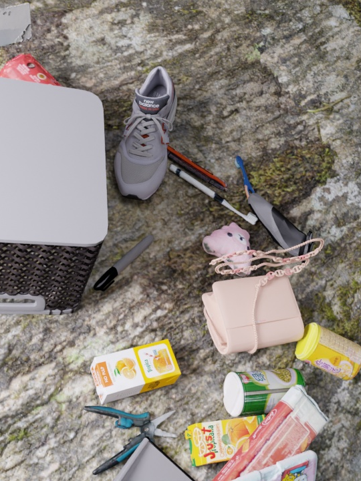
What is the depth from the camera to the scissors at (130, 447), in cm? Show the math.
Edge pixels: (86, 410), (174, 410)
True size parallel to the image plane ≈ 12.5 cm
Size in the image = 174 − 86 = 88 px
Focal length ≈ 610 px
Depth = focal length × true size ÷ size in the image = 610 × 12.5 ÷ 88 = 86.6 cm
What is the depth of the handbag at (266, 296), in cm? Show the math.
Edge pixels: (323, 239), (221, 353)
True size parallel to the image plane ≈ 23.9 cm
Size in the image = √((323 − 221)² + (353 − 239)²) = 153 px
Depth = focal length × true size ÷ size in the image = 610 × 23.9 ÷ 153 = 95.3 cm
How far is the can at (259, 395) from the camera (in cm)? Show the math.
Edge pixels: (223, 391), (305, 384)
True size parallel to the image plane ≈ 13.0 cm
Size in the image = √((305 − 223)² + (391 − 384)²) = 82 px
Depth = focal length × true size ÷ size in the image = 610 × 13.0 ÷ 82 = 96.7 cm
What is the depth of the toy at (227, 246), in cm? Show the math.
Edge pixels: (202, 245), (249, 245)
True size parallel to the image plane ≈ 8.1 cm
Size in the image = 249 − 202 = 47 px
Depth = focal length × true size ÷ size in the image = 610 × 8.1 ÷ 47 = 105.1 cm
